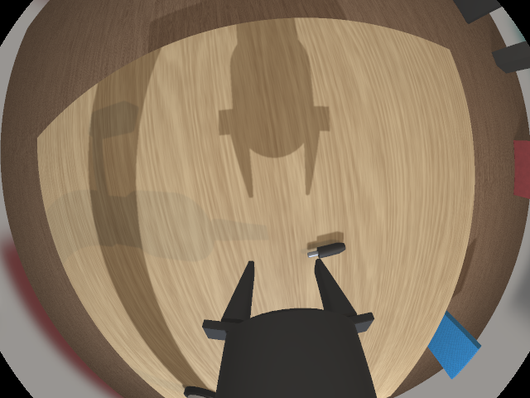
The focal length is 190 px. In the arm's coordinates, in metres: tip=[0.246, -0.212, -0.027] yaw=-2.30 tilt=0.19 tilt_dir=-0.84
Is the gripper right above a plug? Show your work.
Plug: at (328, 250)
Spot straight below the gripper: (280, 243)
Error right in the picture ≈ 0.046 m
Error up in the picture ≈ -0.007 m
Picture right, in the arm's axes = (cos(yaw), sin(yaw)) = (cos(-2.30), sin(-2.30)) = (-0.666, -0.746)
Picture up, in the arm's axes = (-sin(yaw), cos(yaw)) = (0.746, -0.666)
Move = error right × picture right + error up × picture up = 0.046 × (-0.666, -0.746) + (-0.007) × (0.746, -0.666) = (-0.036, -0.030) m
New position = tip + move = (0.246, -0.212) + (-0.036, -0.030) = (0.210, -0.242) m
Distance to move = √((-0.036)² + (-0.030)²) = 0.047 m
Lined up (within 0.02 m)? 0.047 ≥ 0.02, so no
